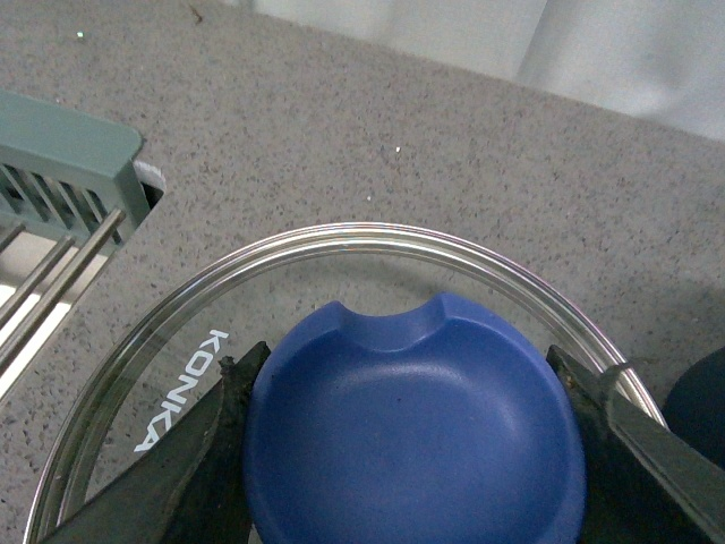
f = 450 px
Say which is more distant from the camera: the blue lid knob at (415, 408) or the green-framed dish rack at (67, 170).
That's the green-framed dish rack.
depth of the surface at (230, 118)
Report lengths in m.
About 0.267 metres.
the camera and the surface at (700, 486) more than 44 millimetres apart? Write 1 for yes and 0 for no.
1
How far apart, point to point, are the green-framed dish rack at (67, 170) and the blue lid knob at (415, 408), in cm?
Around 23.4 centimetres, point to point.
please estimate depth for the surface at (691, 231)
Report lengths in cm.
26.2 centimetres or so.
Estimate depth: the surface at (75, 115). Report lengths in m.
0.247 metres, roughly.
